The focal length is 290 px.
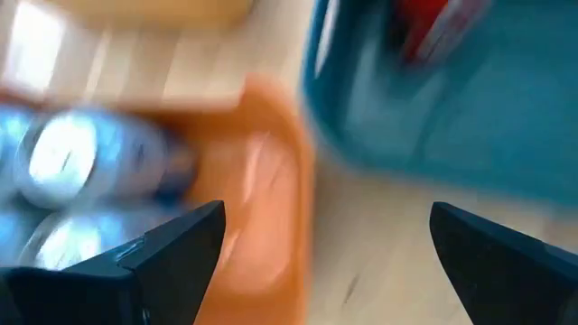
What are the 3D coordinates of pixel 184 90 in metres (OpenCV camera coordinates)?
(-0.110, -0.077, 0.301)

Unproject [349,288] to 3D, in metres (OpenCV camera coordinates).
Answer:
(0.052, 0.112, 0.265)

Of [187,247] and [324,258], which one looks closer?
[187,247]

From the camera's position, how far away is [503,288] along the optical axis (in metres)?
0.071

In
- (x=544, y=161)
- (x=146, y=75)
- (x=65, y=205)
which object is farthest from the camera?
(x=146, y=75)

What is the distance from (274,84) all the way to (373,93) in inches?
3.75

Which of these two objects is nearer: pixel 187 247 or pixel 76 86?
pixel 187 247

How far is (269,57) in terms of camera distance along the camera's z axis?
0.947ft

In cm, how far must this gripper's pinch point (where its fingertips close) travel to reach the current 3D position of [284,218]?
17.1

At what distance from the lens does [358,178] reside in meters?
0.269

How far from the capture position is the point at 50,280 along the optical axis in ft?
0.133

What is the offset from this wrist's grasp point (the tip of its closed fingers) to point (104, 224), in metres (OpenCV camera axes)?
(-0.132, 0.019, 0.079)

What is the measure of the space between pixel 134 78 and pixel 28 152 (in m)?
0.152

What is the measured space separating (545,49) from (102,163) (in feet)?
1.170

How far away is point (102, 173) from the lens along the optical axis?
178 mm

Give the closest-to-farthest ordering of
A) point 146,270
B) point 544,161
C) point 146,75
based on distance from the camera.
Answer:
point 146,270 → point 544,161 → point 146,75

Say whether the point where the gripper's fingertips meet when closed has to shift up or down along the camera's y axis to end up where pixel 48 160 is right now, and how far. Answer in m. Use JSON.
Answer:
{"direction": "up", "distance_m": 0.022}

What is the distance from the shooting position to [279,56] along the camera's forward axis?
287 mm

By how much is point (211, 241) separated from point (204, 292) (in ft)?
0.051

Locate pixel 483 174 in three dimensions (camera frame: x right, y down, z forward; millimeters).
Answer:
(167, 8, 251)

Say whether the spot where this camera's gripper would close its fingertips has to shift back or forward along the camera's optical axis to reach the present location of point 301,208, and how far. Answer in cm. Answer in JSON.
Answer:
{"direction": "forward", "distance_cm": 16.4}

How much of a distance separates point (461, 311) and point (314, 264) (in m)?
0.132

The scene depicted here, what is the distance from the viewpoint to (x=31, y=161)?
18.2cm

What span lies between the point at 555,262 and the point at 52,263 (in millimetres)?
245

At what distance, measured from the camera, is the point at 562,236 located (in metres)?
0.241

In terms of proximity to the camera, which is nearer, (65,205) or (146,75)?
(65,205)

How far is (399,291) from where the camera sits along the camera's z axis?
259 millimetres
